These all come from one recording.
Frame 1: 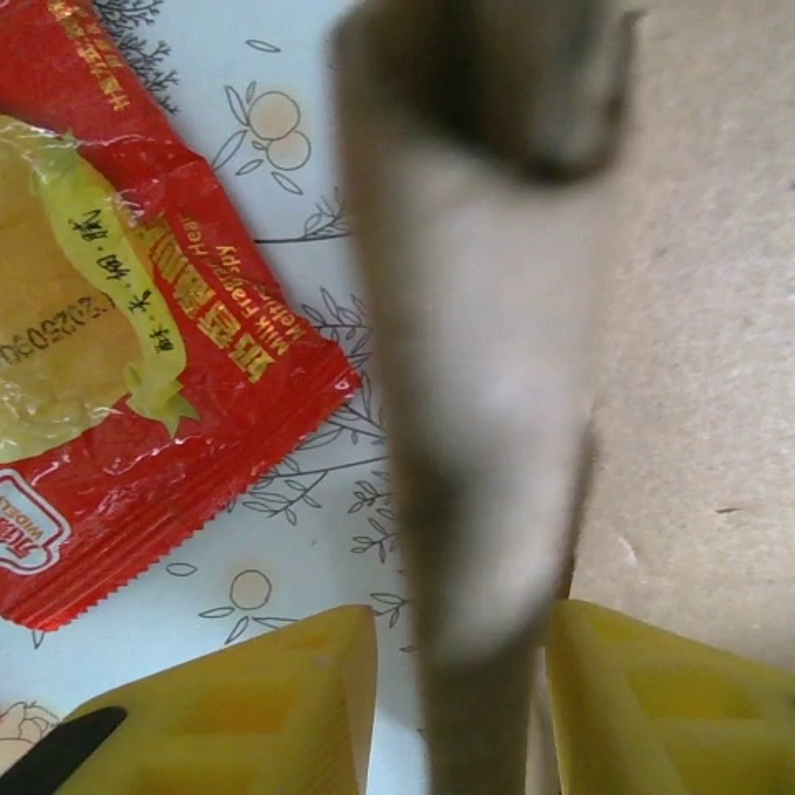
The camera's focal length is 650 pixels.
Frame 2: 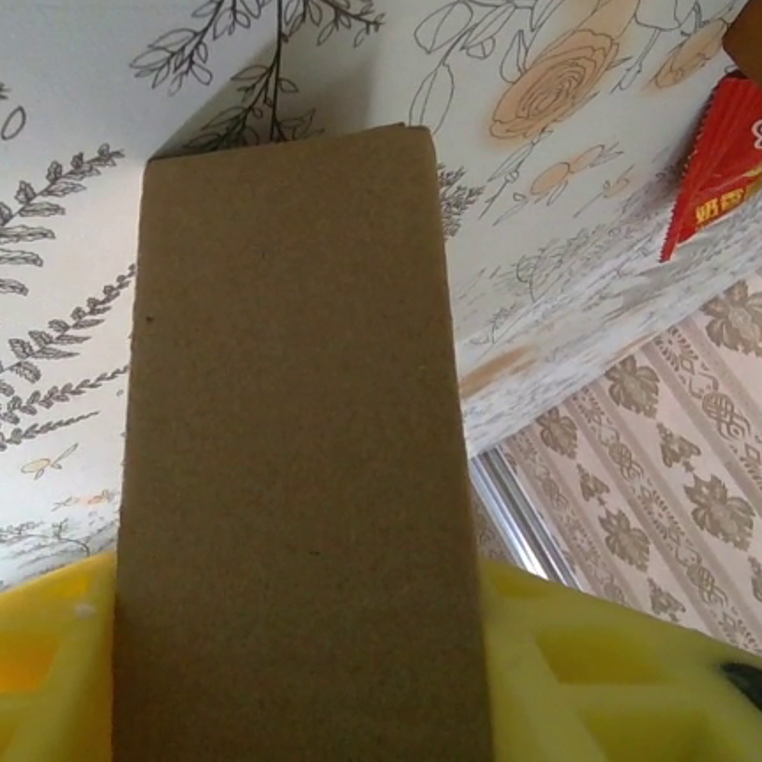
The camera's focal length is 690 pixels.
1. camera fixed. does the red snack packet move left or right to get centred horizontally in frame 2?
left
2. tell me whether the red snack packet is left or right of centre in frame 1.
left
